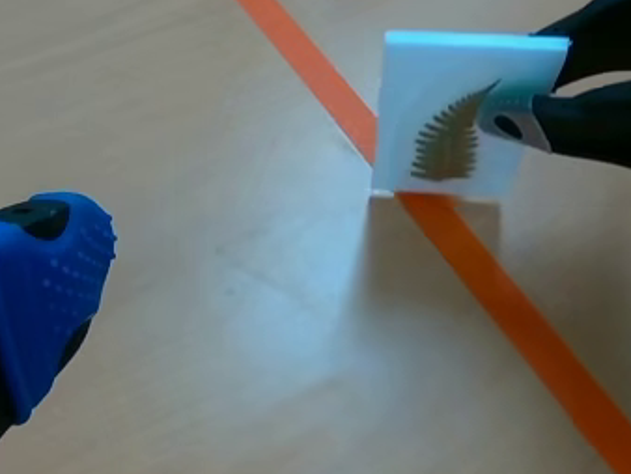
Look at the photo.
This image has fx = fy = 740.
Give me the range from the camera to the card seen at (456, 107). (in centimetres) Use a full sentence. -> The card seen at (456, 107) has a depth from the camera of 28.6 centimetres.
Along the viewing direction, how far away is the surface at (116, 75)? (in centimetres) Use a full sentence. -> The surface at (116, 75) is at a depth of 36.7 centimetres.
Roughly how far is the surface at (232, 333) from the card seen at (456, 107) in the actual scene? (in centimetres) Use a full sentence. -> The card seen at (456, 107) lies at a distance from the surface at (232, 333) of about 12.8 centimetres.
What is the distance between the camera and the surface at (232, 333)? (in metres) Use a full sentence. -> Relative to the camera, the surface at (232, 333) sits at a depth of 0.304 metres.
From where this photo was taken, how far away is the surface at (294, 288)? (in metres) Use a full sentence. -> The range from the camera to the surface at (294, 288) is 0.314 metres.
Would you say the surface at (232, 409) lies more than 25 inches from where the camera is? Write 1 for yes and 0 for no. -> 0
